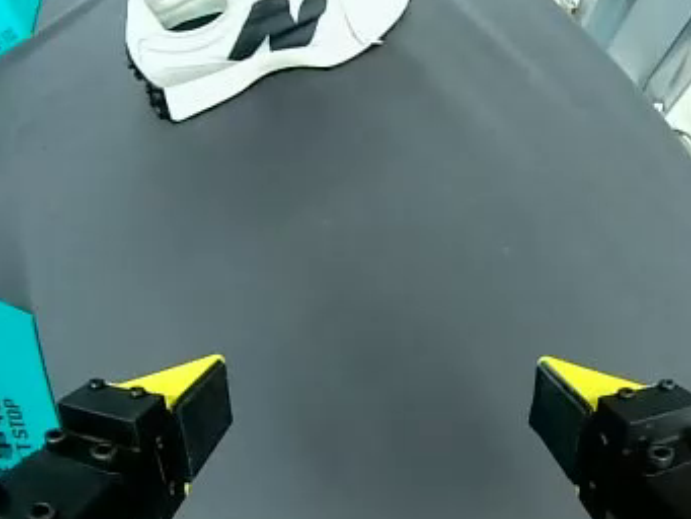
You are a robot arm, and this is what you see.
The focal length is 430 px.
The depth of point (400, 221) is 326 mm.
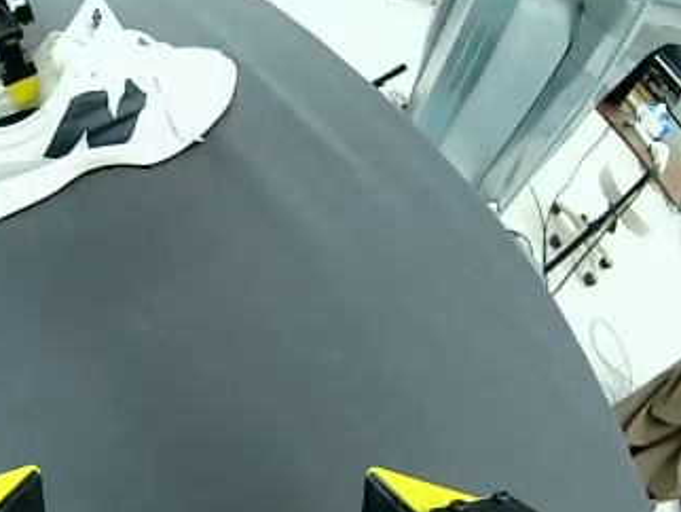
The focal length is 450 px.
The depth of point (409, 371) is 348 mm.
